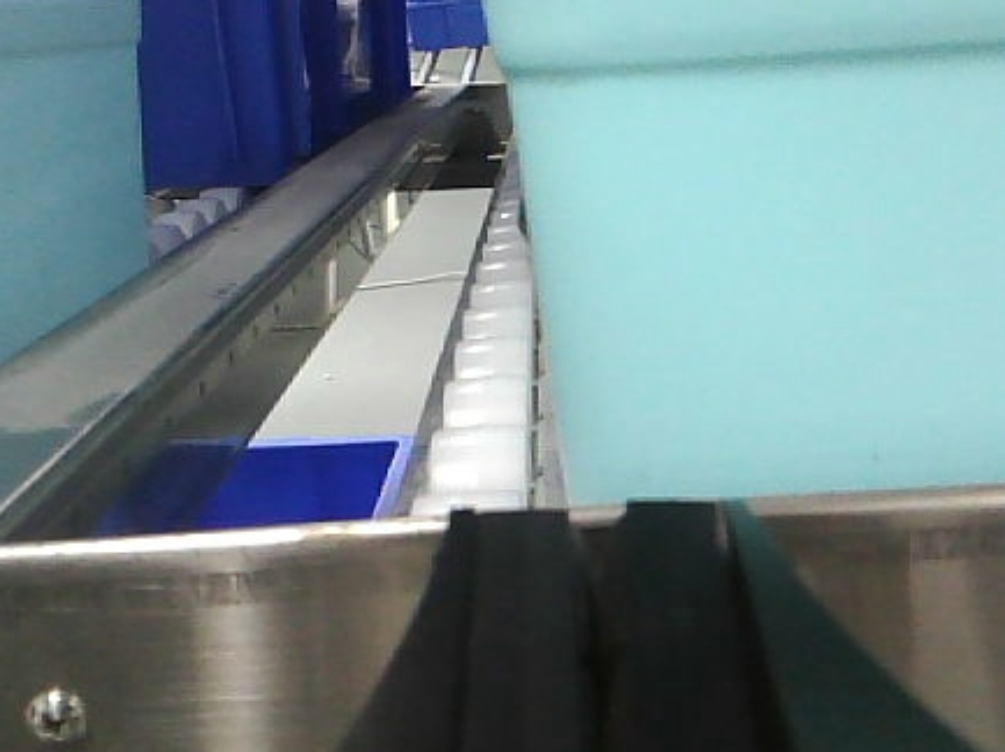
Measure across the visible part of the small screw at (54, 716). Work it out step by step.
Real size: about 1.0 cm
Edges: (24, 716), (87, 716)
Apparent size = 87 - 24 = 63 px
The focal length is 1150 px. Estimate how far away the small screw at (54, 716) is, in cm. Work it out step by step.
Depth = focal length * real size / apparent size = 1150 * 1.0 / 63 = 18.3 cm
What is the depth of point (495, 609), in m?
0.095
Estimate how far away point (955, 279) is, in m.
0.224
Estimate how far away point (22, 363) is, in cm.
31.4
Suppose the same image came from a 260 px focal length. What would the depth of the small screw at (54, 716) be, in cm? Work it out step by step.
Depth = focal length * real size / apparent size = 260 * 1.0 / 63 = 4.1 cm
